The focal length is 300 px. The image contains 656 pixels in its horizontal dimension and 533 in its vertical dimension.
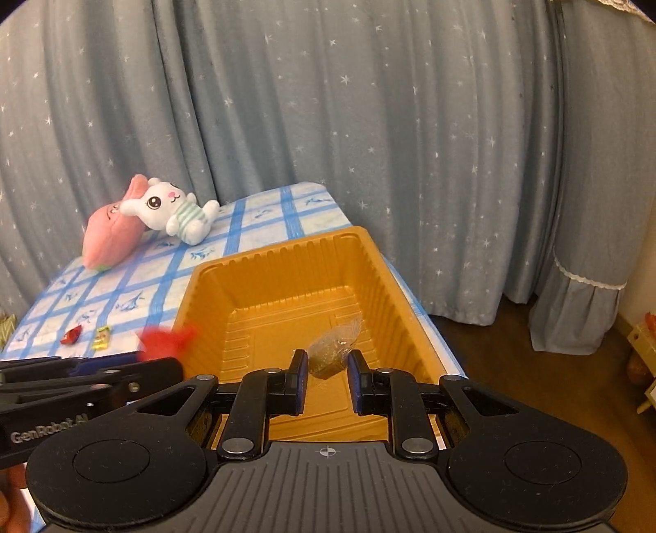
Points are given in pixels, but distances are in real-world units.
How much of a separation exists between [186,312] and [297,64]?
698 mm

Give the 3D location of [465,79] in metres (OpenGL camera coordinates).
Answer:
(0.421, 0.621, -0.712)

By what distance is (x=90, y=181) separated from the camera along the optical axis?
0.65 meters

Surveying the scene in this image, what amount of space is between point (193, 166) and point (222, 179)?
90 millimetres

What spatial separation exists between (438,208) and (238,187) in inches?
26.36

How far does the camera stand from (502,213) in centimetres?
91.6

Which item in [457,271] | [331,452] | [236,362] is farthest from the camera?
[457,271]

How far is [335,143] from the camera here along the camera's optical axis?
30.90 inches

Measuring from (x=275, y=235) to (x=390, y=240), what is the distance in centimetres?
51.2

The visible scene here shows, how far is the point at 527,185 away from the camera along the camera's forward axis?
3.093 feet

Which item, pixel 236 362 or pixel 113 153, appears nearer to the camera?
pixel 236 362

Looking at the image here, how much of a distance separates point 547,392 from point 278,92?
4.399 feet

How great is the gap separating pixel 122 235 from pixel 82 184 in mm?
364

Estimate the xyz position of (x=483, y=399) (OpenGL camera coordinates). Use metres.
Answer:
(0.045, -0.033, -0.075)

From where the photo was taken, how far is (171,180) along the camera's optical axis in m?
0.68

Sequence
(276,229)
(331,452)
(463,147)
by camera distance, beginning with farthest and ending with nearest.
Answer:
(463,147) → (276,229) → (331,452)

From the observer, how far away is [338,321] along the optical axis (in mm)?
335

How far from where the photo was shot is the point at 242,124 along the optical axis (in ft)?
2.16

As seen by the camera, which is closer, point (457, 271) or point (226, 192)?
point (226, 192)

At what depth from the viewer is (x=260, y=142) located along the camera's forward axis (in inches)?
28.93

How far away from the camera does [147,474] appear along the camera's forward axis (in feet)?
0.14

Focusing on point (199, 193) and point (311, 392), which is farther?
point (199, 193)

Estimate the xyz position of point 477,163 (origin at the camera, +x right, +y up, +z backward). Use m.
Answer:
(0.493, 0.393, -0.865)
